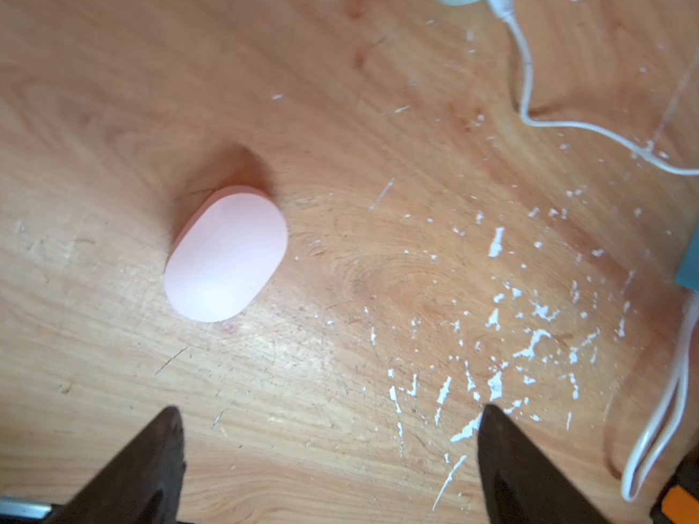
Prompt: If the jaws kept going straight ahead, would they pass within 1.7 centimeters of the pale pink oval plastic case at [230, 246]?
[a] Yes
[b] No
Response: b

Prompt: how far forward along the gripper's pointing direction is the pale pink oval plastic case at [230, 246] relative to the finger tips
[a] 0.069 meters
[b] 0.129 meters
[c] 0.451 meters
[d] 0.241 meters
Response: a

